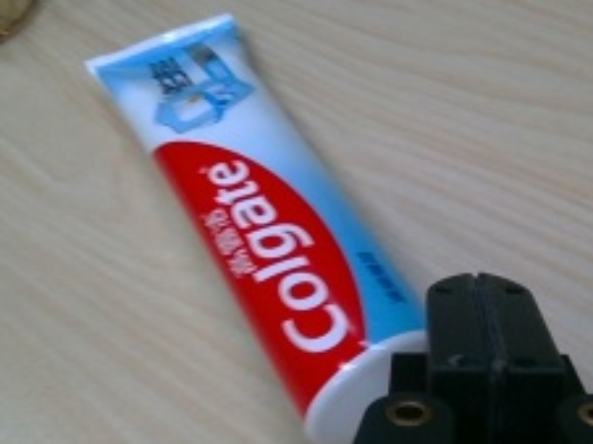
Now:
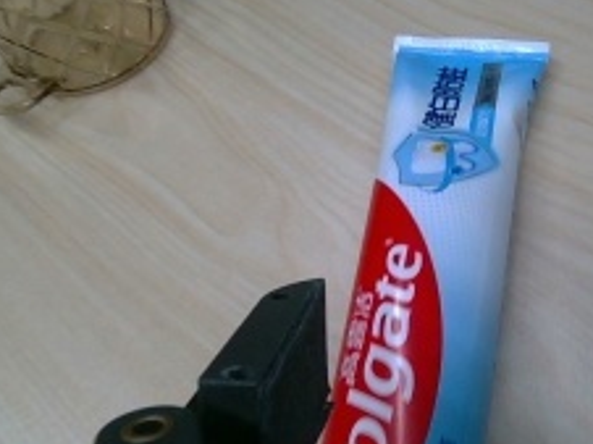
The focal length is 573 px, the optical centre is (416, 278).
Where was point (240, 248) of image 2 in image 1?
[75, 191]
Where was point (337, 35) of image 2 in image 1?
[197, 10]
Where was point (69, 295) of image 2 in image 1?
out of view
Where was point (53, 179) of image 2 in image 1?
out of view
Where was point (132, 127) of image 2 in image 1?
out of view
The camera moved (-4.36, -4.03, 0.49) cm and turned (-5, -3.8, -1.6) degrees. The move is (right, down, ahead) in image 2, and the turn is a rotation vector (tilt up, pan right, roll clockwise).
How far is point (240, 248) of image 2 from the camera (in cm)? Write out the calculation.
Match in image 1: (75, 191)
Lens distortion: small
Without the rotation = (75, 191) rotated by (5, 3.8, 1.6) degrees = (122, 134)
Parallax in x = 122 - 240 = -118 px
Pixels from centre = 122 - 416 = -294 px
Depth = (focal length * move right - pixels from centre * move ahead) / parallax = (573 * (-4.36) - (-294) * 0.49) / (-118) = (-2498.28 - (-144.06)) / (-118) = -2354.22 / (-118) = 20.0 cm
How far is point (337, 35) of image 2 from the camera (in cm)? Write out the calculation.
Match in image 1: (197, 10)
Lens distortion: small
Without the rotation = (197, 10) rotated by (5, 3.8, 1.6) degrees = (239, -52)
Parallax in x = 239 - 337 = -98 px
Pixels from centre = 239 - 416 = -177 px
Depth = (focal length * move right - pixels from centre * move ahead) / parallax = (573 * (-4.36) - (-177) * 0.49) / (-98) = (-2498.28 - (-86.73)) / (-98) = -2411.55 / (-98) = 24.6 cm
